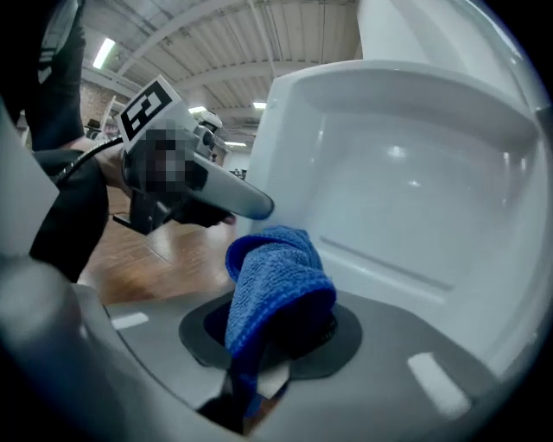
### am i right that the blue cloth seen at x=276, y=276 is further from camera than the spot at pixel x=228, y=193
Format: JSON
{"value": false}

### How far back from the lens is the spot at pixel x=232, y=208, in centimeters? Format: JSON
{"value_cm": 9.6}

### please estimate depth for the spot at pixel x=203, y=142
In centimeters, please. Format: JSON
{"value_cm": 13.8}

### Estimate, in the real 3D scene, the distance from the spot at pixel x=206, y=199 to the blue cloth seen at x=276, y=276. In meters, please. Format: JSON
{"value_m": 0.072}

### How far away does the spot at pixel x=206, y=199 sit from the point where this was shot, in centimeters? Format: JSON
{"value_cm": 9.0}

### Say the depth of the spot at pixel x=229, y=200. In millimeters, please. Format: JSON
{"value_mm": 94}

